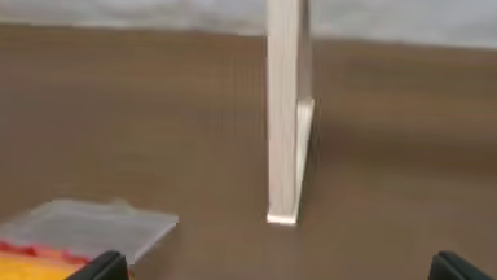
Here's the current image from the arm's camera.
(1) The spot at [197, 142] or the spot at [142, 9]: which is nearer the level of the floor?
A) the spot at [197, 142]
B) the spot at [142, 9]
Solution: A) the spot at [197, 142]
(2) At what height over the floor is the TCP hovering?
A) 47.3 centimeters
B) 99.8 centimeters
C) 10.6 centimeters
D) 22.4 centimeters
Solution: D) 22.4 centimeters
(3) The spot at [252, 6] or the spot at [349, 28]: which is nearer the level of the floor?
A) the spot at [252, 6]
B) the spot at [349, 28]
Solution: B) the spot at [349, 28]
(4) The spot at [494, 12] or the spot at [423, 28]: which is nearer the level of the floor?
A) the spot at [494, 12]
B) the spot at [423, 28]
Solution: B) the spot at [423, 28]
